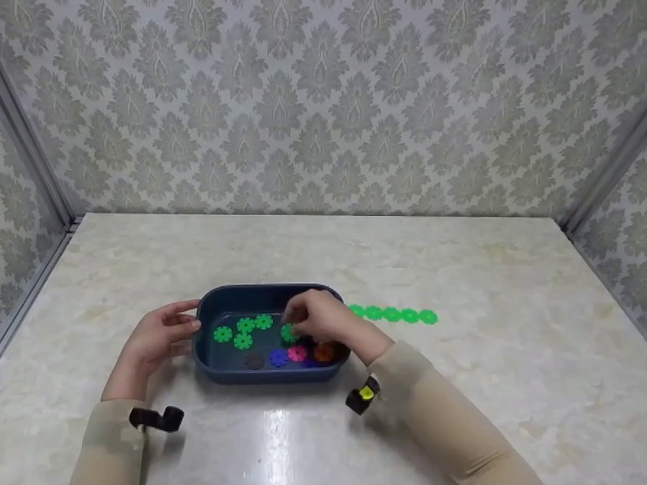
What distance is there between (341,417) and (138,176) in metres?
0.64

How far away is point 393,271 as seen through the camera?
78.5cm

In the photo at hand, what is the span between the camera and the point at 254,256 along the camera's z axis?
2.573 ft

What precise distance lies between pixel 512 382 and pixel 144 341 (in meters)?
0.57

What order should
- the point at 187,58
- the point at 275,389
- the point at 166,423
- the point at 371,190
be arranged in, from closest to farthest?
the point at 166,423
the point at 275,389
the point at 187,58
the point at 371,190

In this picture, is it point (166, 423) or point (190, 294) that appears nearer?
point (166, 423)

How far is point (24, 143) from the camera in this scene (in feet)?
2.28

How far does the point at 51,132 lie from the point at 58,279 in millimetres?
298

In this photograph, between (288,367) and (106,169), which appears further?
(106,169)

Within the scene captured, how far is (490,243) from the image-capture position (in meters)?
0.88

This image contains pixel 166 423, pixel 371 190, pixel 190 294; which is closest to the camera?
pixel 166 423

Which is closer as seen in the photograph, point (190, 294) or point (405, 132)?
point (190, 294)

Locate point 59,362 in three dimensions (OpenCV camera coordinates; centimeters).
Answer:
(-42.9, 19.6, 57.1)

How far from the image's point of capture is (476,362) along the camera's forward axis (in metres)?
0.66

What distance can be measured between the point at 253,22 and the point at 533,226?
75.2 cm

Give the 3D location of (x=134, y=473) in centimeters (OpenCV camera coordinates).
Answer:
(-22.4, 27.4, 42.4)

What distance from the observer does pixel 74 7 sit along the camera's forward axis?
0.57 meters

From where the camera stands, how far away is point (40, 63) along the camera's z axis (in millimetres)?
625

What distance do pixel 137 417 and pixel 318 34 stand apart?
0.63 meters

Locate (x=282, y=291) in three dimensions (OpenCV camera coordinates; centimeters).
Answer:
(-7.6, 9.1, 69.9)

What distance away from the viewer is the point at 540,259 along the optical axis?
859mm

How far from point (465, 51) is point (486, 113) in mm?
138

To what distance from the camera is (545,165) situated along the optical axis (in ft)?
2.85
